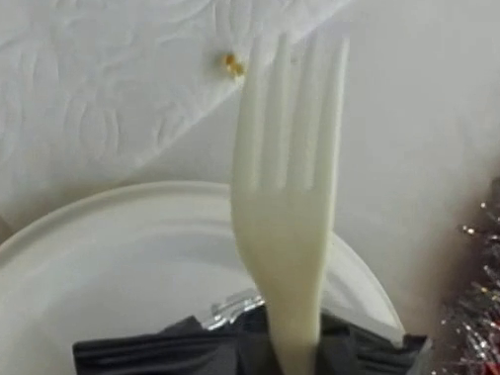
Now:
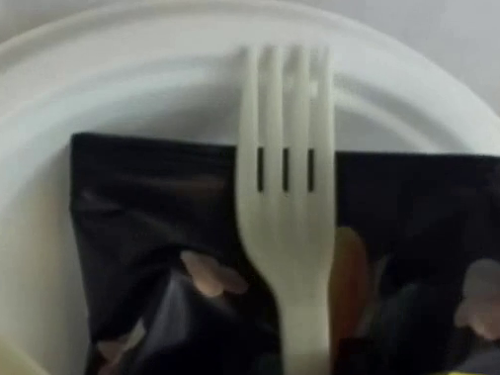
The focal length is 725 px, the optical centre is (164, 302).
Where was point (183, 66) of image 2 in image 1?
[161, 225]
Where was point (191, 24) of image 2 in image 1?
[166, 201]
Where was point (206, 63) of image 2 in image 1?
[174, 222]
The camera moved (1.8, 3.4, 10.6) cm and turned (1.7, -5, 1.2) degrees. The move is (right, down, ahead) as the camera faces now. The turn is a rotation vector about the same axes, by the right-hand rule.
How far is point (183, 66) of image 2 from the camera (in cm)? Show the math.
Same point in image 1: (161, 225)
Lens distortion: small
Corrected for the turn = (161, 225) rotated by (-1.7, 5, -1.2) degrees = (223, 246)
Parallax in y = 246 - 66 = 180 px
Pixels from centre = 246 - 302 = -56 px
Depth = (focal length * move down - pixels from centre * move ahead) / parallax = (725 * 3.4 - (-56) * 10.6) / 180 = (2465 - (-593.6)) / 180 = 3058.6 / 180 = 17.0 cm
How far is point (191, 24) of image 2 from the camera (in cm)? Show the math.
Same point in image 1: (166, 201)
Lens distortion: small
Corrected for the turn = (166, 201) rotated by (-1.7, 5, -1.2) degrees = (227, 222)
Parallax in y = 222 - 24 = 198 px
Pixels from centre = 222 - 302 = -80 px
Depth = (focal length * move down - pixels from centre * move ahead) / parallax = (725 * 3.4 - (-80) * 10.6) / 198 = (2465 - (-848)) / 198 = 3313 / 198 = 16.7 cm
